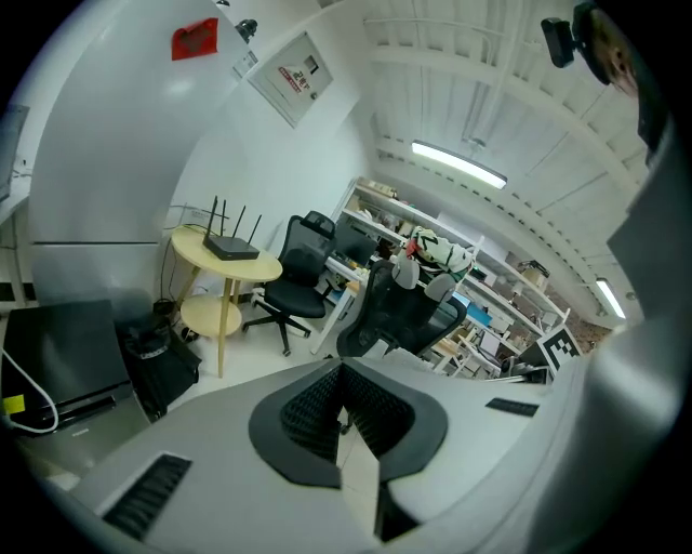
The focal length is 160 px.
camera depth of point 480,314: 5.9 feet.
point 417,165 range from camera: 8.5 feet.
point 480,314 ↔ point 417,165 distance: 9.1 feet.
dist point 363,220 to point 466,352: 7.8 feet.
